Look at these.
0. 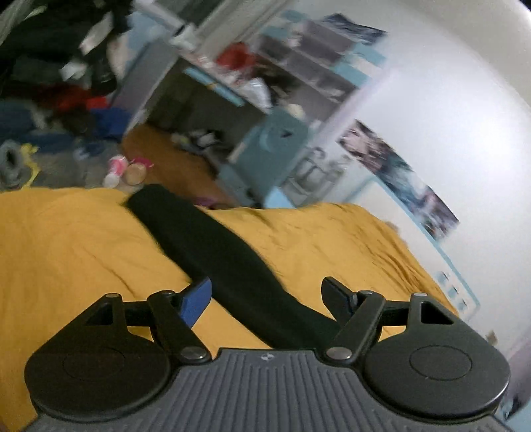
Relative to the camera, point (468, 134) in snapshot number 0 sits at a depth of 1.55 metres.
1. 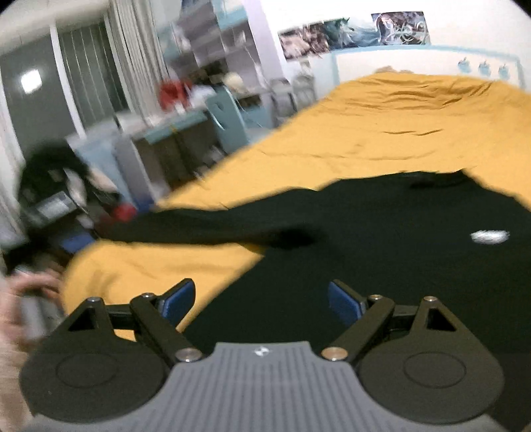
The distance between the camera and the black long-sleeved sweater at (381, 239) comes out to 0.35 metres.
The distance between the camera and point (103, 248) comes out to 0.49 metres.
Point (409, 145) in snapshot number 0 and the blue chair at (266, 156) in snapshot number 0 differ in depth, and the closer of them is the blue chair at (266, 156) in snapshot number 0.
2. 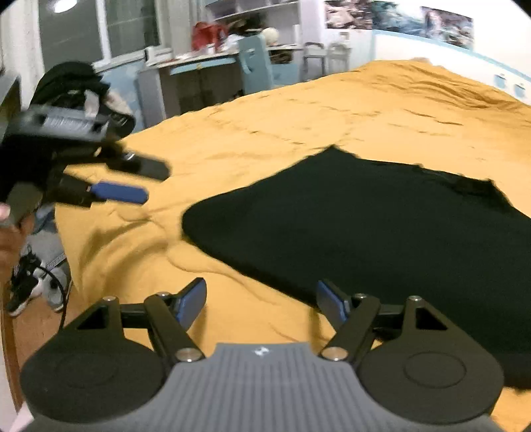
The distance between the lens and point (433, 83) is 1.02 metres.
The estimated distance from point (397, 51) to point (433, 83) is 0.59 metres.
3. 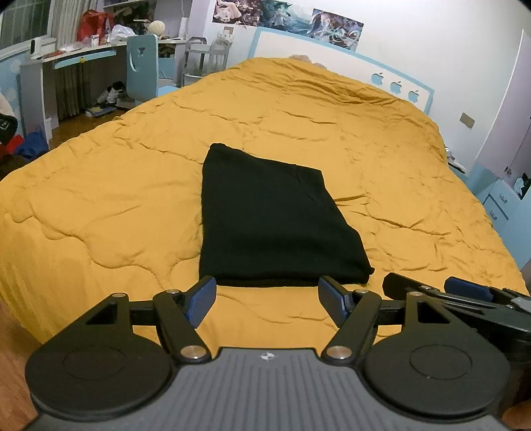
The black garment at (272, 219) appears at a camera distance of 0.37 metres.
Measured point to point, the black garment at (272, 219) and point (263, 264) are 0.09 metres apart.
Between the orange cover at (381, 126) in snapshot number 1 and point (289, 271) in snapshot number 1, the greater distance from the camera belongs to the orange cover at (381, 126) in snapshot number 1.
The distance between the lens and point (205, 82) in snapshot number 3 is 1.09 metres.
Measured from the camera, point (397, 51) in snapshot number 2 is 1.35 metres away.
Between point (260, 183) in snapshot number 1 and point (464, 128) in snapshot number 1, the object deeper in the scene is point (464, 128) in snapshot number 1.
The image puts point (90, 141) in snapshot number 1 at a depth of 1.92 metres.
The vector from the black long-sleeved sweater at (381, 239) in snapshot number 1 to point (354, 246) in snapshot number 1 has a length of 0.05 metres.
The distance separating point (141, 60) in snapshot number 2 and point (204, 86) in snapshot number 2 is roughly 0.83 metres.
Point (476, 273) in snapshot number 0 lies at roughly 1.54 metres from the camera.
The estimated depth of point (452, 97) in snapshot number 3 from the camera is 1.50 metres.
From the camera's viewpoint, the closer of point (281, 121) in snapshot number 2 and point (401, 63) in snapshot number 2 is point (281, 121) in snapshot number 2.
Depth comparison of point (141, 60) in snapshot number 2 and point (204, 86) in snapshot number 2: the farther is point (204, 86) in snapshot number 2.
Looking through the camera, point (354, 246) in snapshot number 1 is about 0.36 metres away.
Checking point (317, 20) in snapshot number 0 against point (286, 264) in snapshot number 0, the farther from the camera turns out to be point (317, 20) in snapshot number 0.
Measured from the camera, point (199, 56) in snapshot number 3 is 1.58 metres away.
